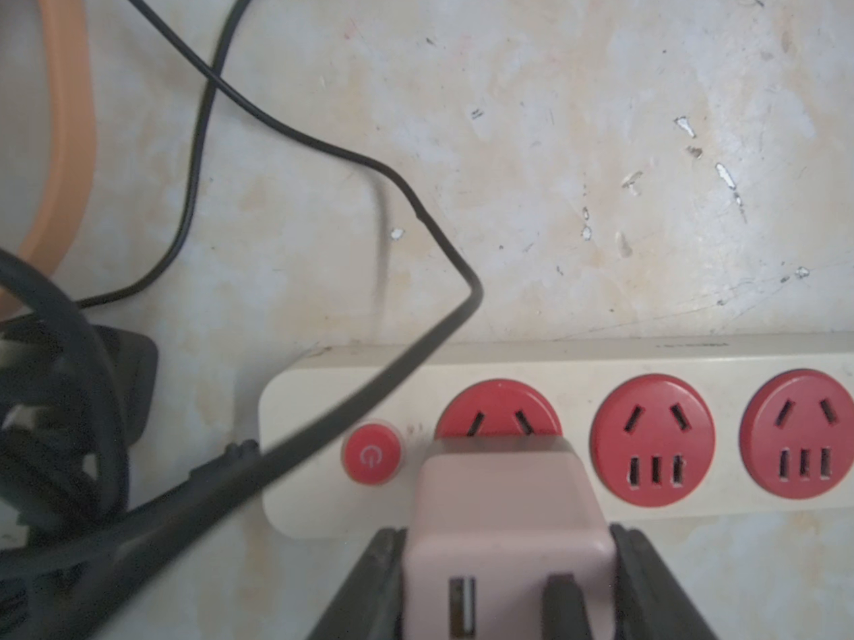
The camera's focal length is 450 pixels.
To spot the power strip near (736,356) near the beginning of an edge-to-edge sweep of the photo, should the sweep begin at the right or left edge?
Answer: right
Would the power strip near (736,356) be right of centre in a horizontally flipped copy of this image?
Answer: no
Moving straight from the camera at a steady speed, which of the power strip near (736,356) or the pink adapter near (505,507) would be reached sooner?
Answer: the pink adapter
